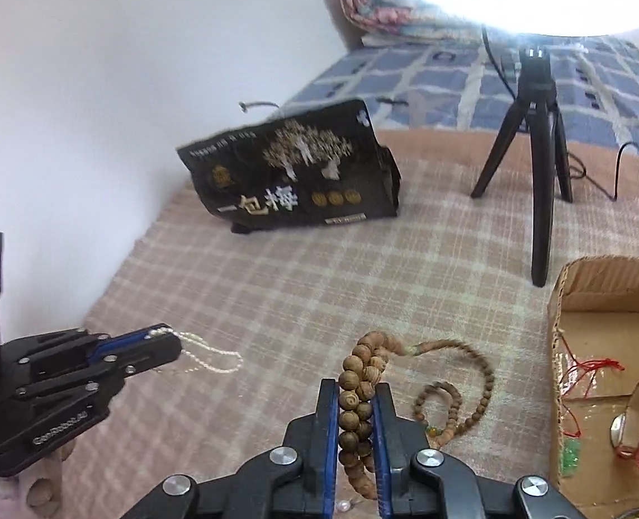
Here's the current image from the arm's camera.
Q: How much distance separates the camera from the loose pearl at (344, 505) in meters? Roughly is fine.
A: Roughly 0.20 m.
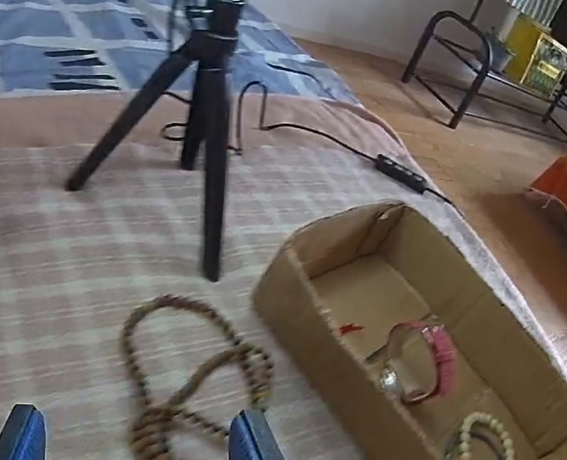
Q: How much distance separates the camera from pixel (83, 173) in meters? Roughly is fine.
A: Roughly 0.38 m.
